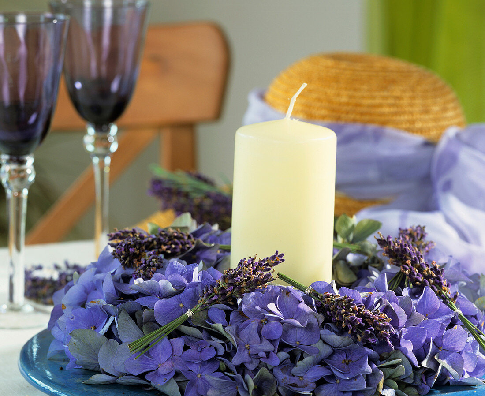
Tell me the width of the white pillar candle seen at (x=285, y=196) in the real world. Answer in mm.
61 mm or so.
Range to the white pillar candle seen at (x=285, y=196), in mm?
I'd say 562 mm.
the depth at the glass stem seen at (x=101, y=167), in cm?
About 80.2 cm.
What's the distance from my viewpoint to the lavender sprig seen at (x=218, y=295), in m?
Approximately 0.538 m.
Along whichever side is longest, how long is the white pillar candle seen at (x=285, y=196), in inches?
Somewhere around 4.5 in.
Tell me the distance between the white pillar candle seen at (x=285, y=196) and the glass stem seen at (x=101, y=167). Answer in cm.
Close to 28.2 cm.
